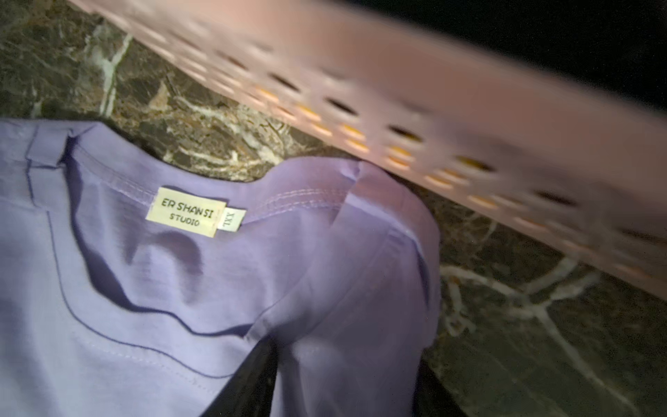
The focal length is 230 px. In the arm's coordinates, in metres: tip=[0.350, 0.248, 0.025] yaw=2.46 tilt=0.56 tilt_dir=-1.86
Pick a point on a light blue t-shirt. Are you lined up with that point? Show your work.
Light blue t-shirt: at (140, 306)
Spot straight below the gripper: (331, 347)
Offset right in the image ≈ -0.089 m
Offset up in the image ≈ 0.010 m
Image right, in the arm's axes = (cos(yaw), sin(yaw)) = (cos(2.46), sin(2.46)) = (-0.777, 0.630)
Image up, in the arm's axes = (-sin(yaw), cos(yaw)) = (-0.630, -0.777)
Move = offset right * image right + offset up * image up = -0.089 * (-0.777, 0.630) + 0.010 * (-0.630, -0.777) = (0.063, -0.064) m
Goal = tip + move = (0.350, 0.248) + (0.063, -0.064) = (0.413, 0.184) m
Length of the move = sqrt(0.063^2 + (-0.064)^2) = 0.090 m
Lined up (within 0.02 m)? 0.090 >= 0.02, so no
